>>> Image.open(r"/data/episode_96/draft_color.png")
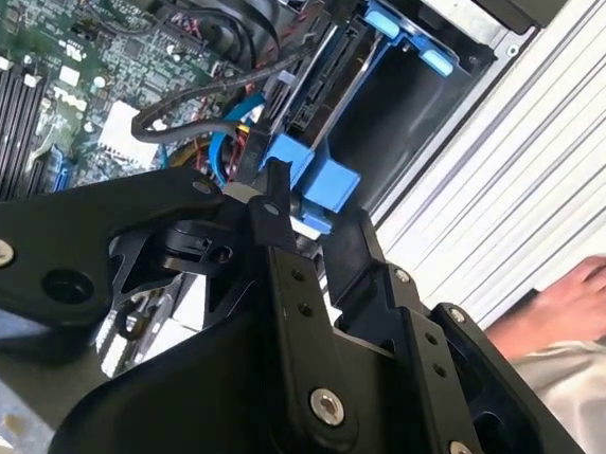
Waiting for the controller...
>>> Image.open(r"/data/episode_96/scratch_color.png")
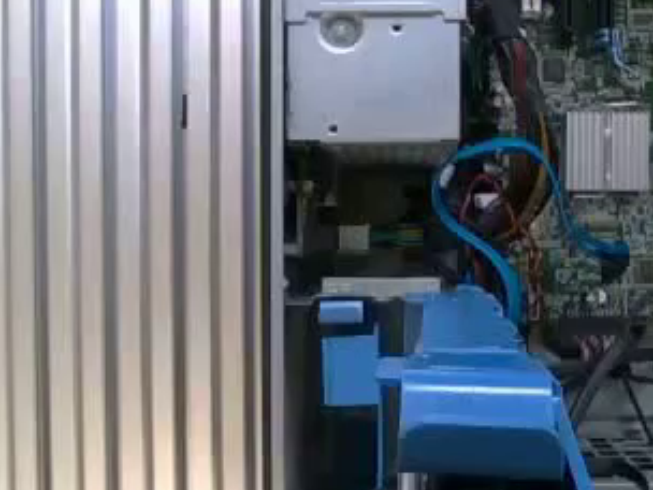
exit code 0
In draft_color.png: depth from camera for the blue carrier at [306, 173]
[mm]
242
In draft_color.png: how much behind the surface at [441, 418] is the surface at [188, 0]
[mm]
223
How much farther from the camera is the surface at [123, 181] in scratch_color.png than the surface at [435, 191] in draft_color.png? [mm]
76
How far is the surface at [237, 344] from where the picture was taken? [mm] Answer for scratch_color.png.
470
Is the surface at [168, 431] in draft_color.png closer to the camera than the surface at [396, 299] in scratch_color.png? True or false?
true
